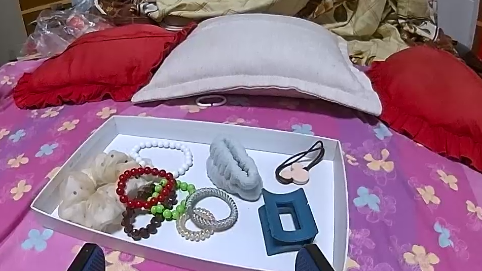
**If you stood beside the camera facing the same way as the lens, which side is the white tray located at <340, 193> on, right or left?**
right

**Suppose another picture is butted against this photo's right edge. Is the cream scrunchie nearer that shared border than the opposite edge?**
no

**If the photo were rotated 90 degrees clockwise, would the grey fluffy clip appear above or below the cream scrunchie?**
below

